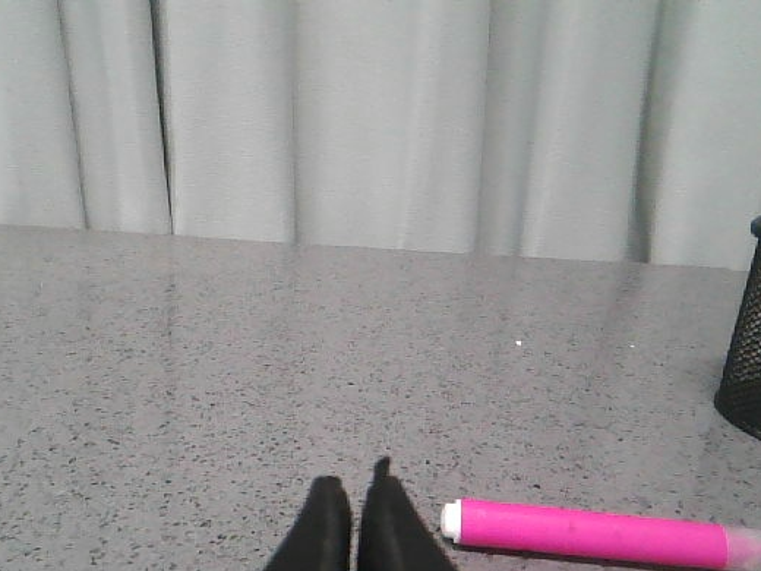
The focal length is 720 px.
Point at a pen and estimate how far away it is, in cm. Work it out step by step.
Pixel: (630, 535)
Edge pixels: (632, 562), (636, 515)
Size in the image = √((636 - 632)² + (562 - 515)²) = 47 px
Physical size ≈ 1.6 cm
Distance from the camera = focal length × physical size / size in the image = 720 × 1.6 / 47 = 24.5 cm
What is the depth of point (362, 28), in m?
0.583
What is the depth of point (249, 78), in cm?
57.8
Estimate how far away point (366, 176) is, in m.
0.622
